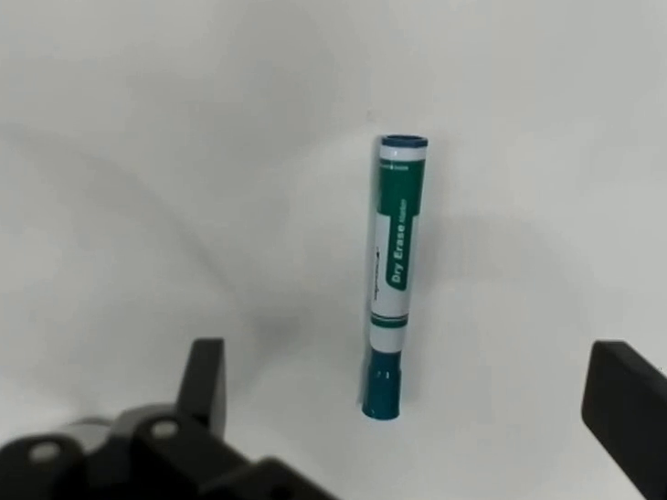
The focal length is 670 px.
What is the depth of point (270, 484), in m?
0.094
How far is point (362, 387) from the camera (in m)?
0.321
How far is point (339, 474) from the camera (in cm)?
33.7
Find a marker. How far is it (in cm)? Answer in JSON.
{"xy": [397, 267], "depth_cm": 28.5}
